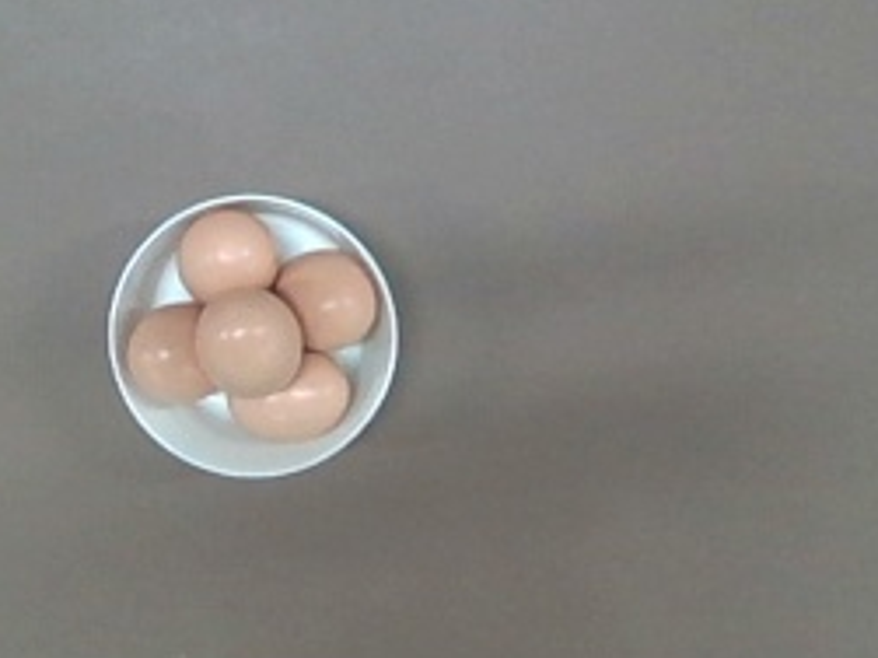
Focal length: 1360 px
**Is the brown egg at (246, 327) too wide to fit between gripper fingers that open to 0.8 inches?
A) No B) Yes**
B) Yes

**With respect to the picture, does the brown egg head down or up to reach the bowl at (194, 432)?
A) up B) down**
B) down

